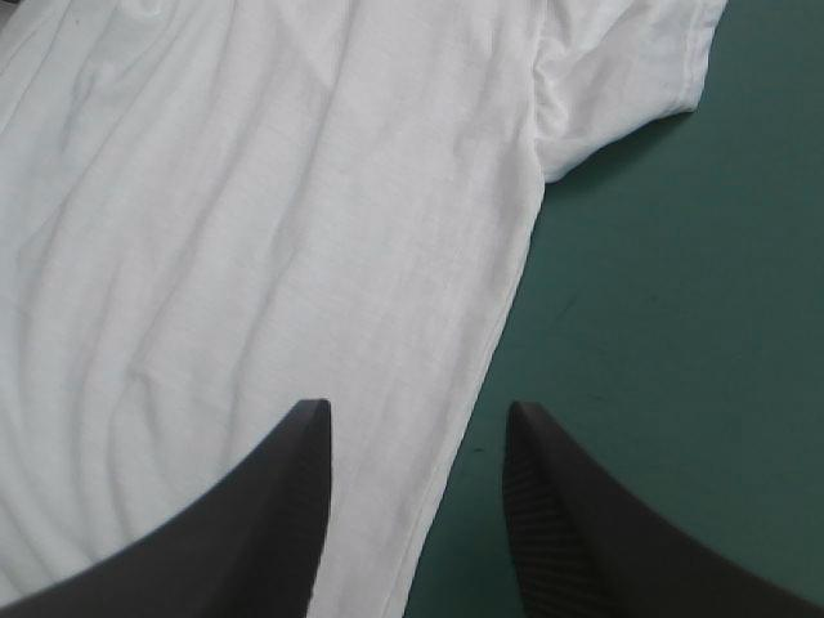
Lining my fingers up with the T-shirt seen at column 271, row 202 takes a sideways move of 7.6 cm left.
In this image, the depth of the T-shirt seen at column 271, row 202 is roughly 33.6 cm.
